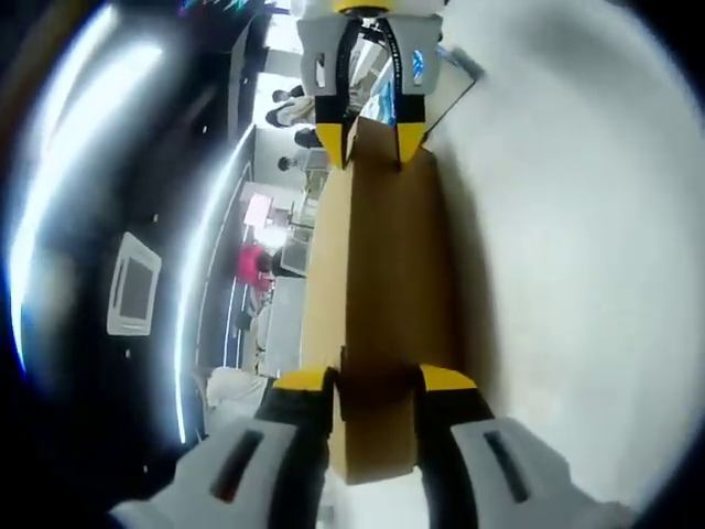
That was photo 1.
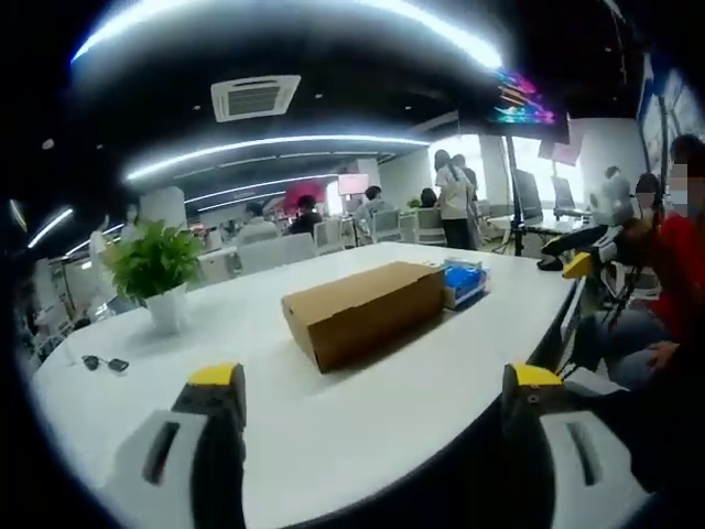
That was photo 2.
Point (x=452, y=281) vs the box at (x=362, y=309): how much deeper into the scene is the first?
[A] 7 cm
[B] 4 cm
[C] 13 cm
C
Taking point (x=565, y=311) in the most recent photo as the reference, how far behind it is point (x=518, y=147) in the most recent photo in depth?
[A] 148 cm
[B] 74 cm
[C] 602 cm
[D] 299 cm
D
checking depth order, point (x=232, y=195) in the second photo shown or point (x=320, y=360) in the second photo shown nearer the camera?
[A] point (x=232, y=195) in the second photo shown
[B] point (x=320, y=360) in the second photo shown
B
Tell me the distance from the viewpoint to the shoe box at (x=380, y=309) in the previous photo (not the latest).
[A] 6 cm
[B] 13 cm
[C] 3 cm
B
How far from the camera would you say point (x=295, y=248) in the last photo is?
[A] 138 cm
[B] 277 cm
A
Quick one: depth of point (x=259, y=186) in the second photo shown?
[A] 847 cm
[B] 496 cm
B
